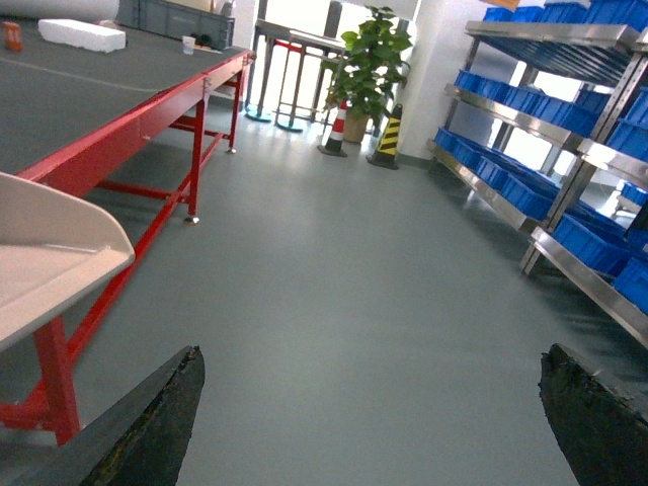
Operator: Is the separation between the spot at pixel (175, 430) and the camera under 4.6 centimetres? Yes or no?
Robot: no
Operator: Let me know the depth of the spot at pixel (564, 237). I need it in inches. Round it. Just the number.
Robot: 91
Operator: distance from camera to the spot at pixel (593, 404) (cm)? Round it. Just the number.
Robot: 8
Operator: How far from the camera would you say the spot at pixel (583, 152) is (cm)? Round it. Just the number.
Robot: 225
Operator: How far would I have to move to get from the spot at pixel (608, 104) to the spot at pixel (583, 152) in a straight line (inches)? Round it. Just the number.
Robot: 12
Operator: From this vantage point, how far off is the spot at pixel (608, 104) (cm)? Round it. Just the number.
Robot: 228
